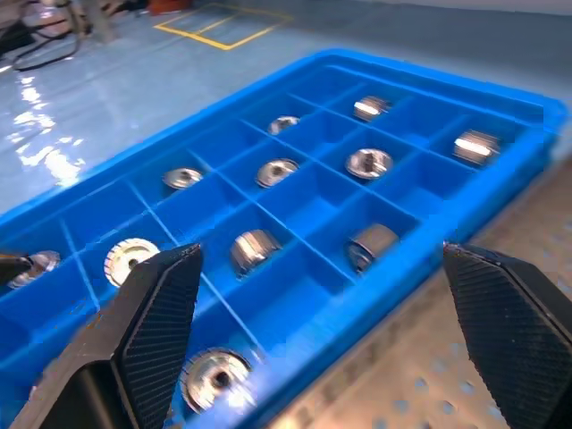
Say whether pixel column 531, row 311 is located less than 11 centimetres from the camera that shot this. Yes
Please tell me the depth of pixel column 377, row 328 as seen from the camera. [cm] Approximately 19.9 centimetres
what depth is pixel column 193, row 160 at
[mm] Approximately 319 millimetres
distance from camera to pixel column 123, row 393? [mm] Approximately 60 millimetres
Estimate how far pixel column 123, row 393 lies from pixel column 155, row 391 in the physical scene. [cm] Approximately 1.0 centimetres
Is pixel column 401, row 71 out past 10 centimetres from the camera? Yes
